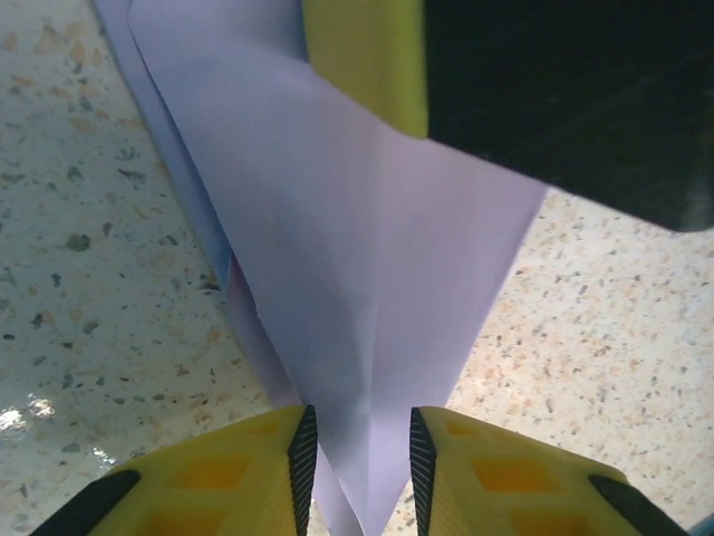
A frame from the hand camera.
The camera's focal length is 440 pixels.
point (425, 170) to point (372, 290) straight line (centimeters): 3.2
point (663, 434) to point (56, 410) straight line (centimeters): 21.3
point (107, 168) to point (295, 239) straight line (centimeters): 3.8
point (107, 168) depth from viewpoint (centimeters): 7.7
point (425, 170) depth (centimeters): 10.4
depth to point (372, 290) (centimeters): 10.6
